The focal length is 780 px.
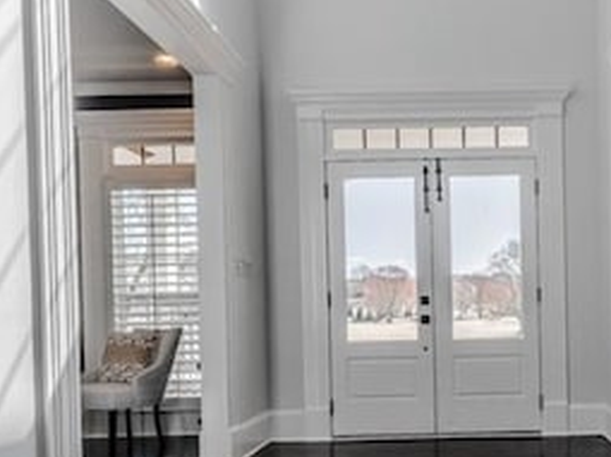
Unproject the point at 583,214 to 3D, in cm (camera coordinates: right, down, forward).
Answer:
(206, -12, 560)

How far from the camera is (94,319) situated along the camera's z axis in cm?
672

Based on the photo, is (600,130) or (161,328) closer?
(600,130)

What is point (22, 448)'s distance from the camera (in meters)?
2.73

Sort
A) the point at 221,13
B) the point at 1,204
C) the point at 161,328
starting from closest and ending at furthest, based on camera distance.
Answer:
the point at 1,204
the point at 221,13
the point at 161,328

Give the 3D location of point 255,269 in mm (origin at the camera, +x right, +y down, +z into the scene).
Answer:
(-332, 304, 5718)

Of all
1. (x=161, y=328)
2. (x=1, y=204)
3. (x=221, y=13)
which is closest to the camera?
(x=1, y=204)

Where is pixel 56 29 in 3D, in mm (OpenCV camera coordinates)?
(-873, -701, 3192)

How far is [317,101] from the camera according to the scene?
6.01 m

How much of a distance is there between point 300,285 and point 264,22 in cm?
197

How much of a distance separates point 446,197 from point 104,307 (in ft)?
9.76

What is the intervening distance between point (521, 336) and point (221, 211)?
2.36m

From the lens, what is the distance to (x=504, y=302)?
5.69 metres

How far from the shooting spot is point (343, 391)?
579 centimetres

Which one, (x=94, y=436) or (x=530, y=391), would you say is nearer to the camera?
(x=530, y=391)

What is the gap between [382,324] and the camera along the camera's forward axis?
229 inches

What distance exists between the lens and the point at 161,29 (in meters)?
4.43

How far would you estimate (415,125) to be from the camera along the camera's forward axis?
589 cm

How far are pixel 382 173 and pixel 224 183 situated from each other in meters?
1.34

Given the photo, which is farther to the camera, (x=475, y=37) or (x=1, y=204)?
(x=475, y=37)

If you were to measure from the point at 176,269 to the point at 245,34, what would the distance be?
204cm

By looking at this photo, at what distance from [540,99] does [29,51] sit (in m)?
3.80

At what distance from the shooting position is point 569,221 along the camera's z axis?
5604 millimetres
